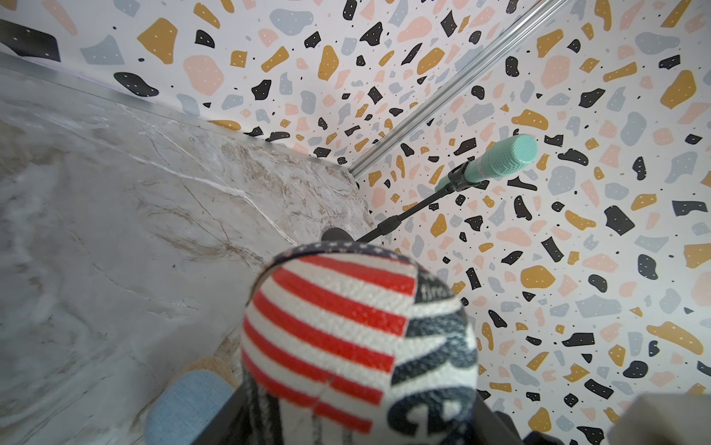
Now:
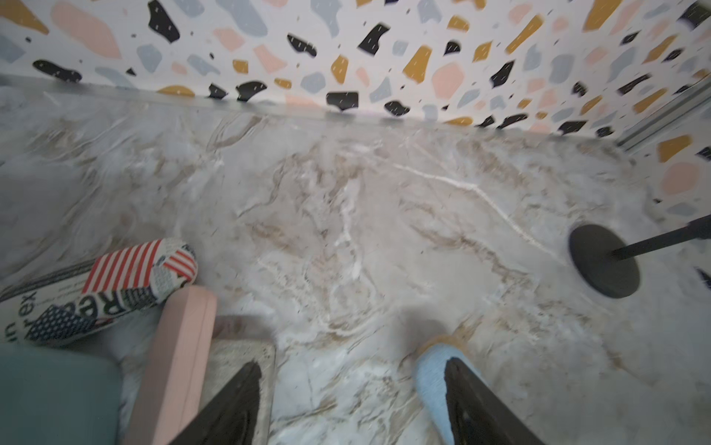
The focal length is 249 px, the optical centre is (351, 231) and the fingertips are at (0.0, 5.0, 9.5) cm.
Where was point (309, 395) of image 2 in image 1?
out of view
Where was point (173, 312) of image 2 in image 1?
out of view
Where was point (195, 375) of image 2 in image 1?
out of view
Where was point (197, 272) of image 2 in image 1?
out of view
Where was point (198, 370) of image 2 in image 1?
out of view
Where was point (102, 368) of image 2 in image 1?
out of view
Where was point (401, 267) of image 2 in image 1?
[138, 290]
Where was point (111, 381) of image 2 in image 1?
out of view
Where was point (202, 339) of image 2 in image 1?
out of view
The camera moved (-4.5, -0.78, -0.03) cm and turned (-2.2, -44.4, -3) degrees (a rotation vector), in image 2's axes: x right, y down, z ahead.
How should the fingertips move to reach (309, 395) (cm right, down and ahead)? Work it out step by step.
In image 1: out of view, so can't triangulate
Estimated depth ≈ 25.5 cm
Right of the camera ≈ -4.2 cm
Down from the camera ≈ 15.7 cm
From the fingertips = (right, down, depth) - fingertips = (-4.2, 15.7, 25.5) - (0.0, 5.0, 9.5) = (-4.2, 10.7, 16.0) cm
Is that point where the fingertips would close? no
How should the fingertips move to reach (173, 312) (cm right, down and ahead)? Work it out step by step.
In image 1: out of view, so can't triangulate
Estimated depth ≈ 21.3 cm
Right of the camera ≈ -15.2 cm
Down from the camera ≈ 6.4 cm
From the fingertips = (right, down, depth) - fingertips = (-15.2, 6.4, 21.3) - (0.0, 5.0, 9.5) = (-15.2, 1.4, 11.8) cm
Is that point where the fingertips would close? no
